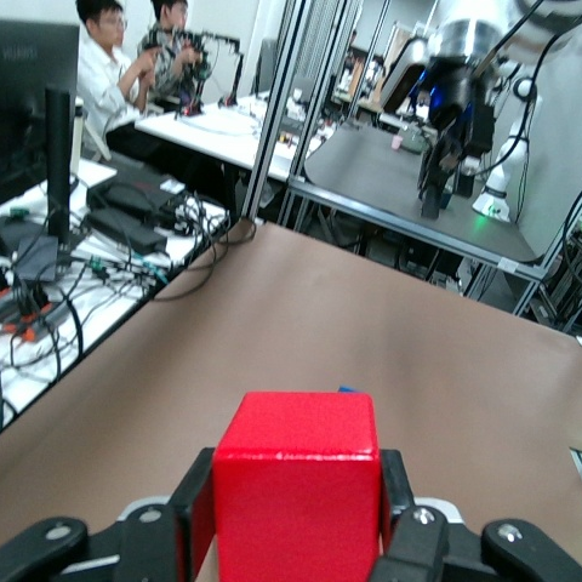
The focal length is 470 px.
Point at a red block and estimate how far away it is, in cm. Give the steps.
Pixel: (296, 466)
Opposite edges: (215, 487), (378, 487)
Apparent size = 378 - 215 = 163 px
Physical size ~ 4.9 cm
Distance from the camera = focal length * physical size / apparent size = 470 * 4.9 / 163 = 14.1 cm
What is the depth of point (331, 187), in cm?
230.0
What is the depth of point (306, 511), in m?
0.139
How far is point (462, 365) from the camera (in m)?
1.165
